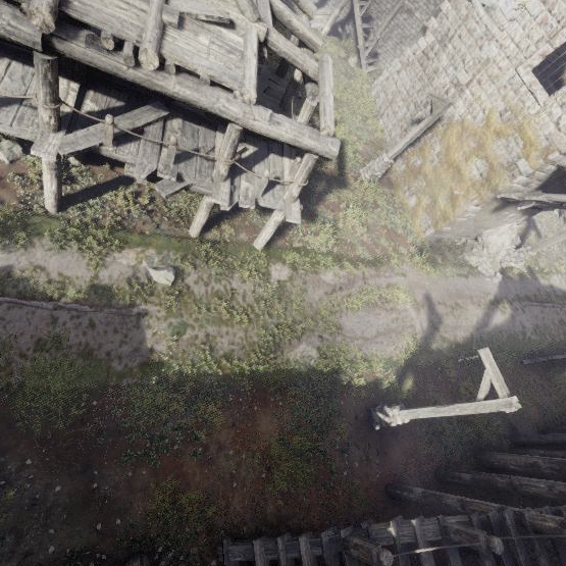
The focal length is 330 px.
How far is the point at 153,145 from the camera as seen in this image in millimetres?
8813

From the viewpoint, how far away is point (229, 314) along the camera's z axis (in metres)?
10.7

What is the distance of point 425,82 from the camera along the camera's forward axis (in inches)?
721

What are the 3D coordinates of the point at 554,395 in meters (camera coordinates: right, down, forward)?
(13.51, 5.59, 17.00)

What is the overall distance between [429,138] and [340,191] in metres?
5.25

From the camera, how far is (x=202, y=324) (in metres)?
10.2

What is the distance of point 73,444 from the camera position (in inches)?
301

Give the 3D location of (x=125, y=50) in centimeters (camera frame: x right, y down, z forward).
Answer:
(-320, -473, 641)

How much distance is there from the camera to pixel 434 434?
12825mm

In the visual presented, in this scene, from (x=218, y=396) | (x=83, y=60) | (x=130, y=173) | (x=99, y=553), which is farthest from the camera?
(x=218, y=396)

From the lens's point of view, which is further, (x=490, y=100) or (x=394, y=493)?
(x=490, y=100)

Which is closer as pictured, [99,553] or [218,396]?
[99,553]

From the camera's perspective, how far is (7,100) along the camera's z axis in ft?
23.9

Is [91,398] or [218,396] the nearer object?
[91,398]

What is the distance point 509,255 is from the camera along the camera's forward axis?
20008 mm

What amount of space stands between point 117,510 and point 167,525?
1238mm

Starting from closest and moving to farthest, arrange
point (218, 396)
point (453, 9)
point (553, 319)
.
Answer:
point (218, 396), point (453, 9), point (553, 319)

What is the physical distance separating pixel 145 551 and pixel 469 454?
11.9m

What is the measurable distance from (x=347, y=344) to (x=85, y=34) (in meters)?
11.5

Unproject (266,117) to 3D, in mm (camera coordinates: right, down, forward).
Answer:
(-428, -4185, 8161)

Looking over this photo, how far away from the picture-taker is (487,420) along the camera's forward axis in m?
14.4

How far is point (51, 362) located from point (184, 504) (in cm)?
486

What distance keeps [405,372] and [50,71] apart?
1439 centimetres
